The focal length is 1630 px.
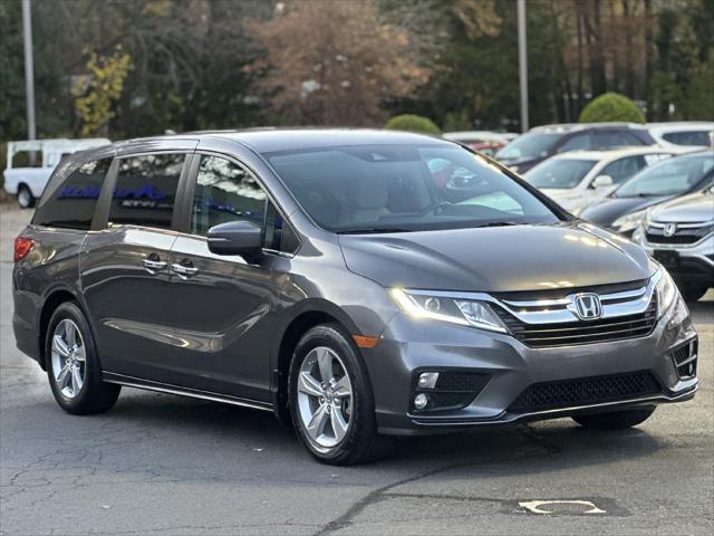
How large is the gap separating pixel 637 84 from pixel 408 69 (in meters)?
20.0

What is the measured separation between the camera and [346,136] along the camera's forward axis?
920 centimetres

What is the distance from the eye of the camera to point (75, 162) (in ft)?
34.8

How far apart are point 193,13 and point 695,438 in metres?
47.5

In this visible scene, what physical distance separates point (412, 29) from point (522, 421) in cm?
5446

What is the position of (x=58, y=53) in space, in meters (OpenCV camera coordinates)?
(-9.61, -6.91, 52.59)

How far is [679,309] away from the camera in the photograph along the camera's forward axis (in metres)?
8.11

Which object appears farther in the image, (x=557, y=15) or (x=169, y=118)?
(x=557, y=15)

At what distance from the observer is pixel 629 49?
65.6 meters

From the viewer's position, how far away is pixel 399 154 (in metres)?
8.98

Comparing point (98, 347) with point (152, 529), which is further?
point (98, 347)

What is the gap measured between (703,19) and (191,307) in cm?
5668

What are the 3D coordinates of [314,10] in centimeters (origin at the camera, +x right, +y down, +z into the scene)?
(-137, -821, 5212)

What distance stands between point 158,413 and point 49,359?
80 cm

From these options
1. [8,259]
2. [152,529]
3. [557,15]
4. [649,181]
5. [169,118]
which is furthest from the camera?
[557,15]

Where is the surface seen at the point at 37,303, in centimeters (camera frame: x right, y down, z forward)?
(-203, 22, 1037)

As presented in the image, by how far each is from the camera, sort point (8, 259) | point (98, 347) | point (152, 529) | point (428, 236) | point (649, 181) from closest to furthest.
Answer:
point (152, 529)
point (428, 236)
point (98, 347)
point (649, 181)
point (8, 259)

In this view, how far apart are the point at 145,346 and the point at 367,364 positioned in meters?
2.02

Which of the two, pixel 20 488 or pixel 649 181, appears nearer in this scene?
pixel 20 488

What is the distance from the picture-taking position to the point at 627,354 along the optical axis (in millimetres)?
7645

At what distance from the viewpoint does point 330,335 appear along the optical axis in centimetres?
784

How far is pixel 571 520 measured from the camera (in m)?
6.66

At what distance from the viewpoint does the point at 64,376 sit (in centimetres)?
1006
